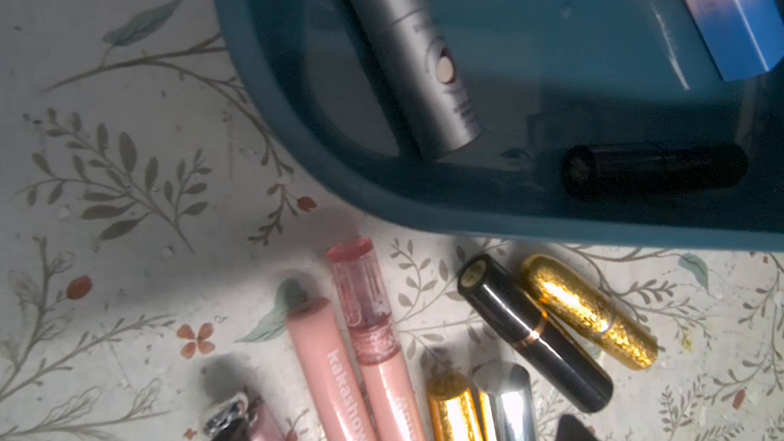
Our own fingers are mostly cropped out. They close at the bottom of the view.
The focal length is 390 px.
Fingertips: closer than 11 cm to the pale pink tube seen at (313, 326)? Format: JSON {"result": true}
